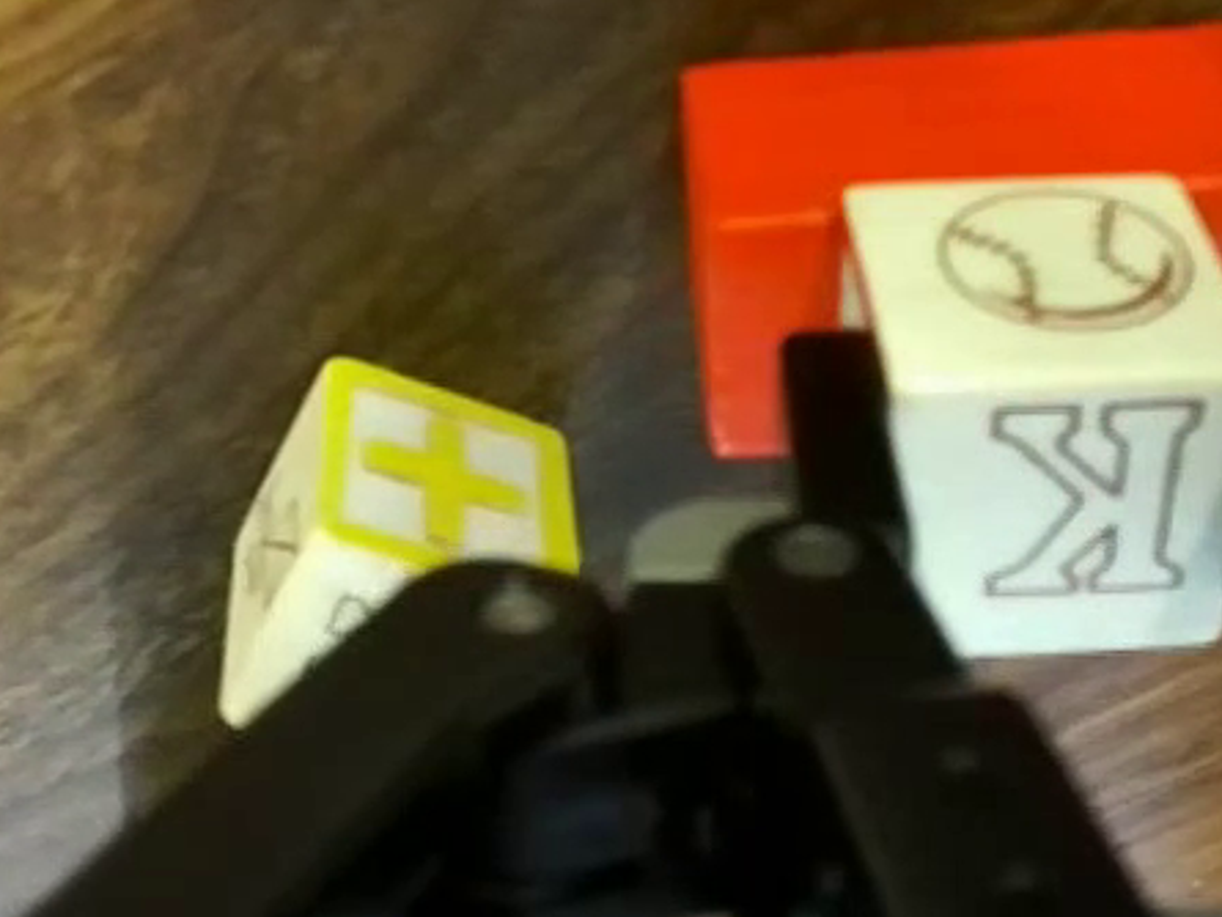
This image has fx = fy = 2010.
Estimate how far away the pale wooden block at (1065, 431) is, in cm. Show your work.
Physical span ~ 4.0 cm
Edges: (1052, 176), (1077, 653)
Span in pixels = sqrt((1077 - 1052)**2 + (653 - 176)**2) = 478 px
Depth = focal length * physical span / span in pixels = 2010 * 4.0 / 478 = 16.8 cm
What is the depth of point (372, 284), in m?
0.217
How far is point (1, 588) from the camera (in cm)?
24.0
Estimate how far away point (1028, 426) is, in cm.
15.5
